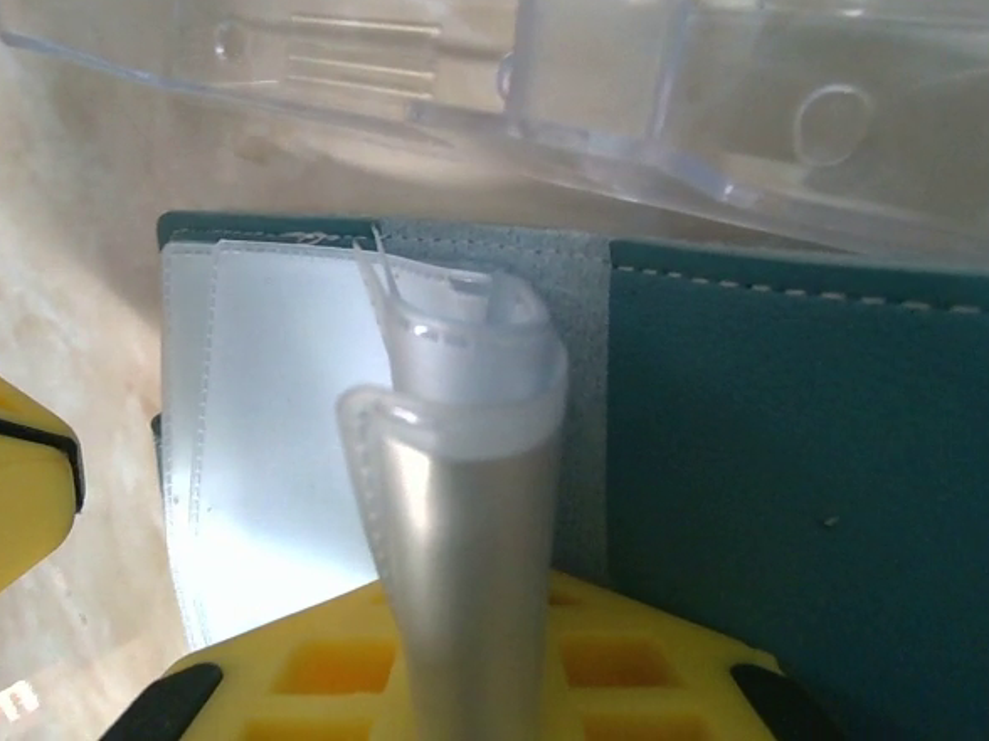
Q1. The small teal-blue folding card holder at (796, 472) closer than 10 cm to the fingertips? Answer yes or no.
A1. Yes.

